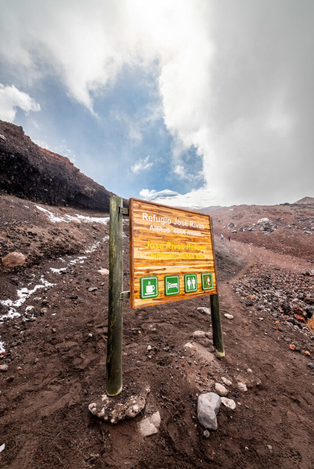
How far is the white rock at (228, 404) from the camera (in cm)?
280.5
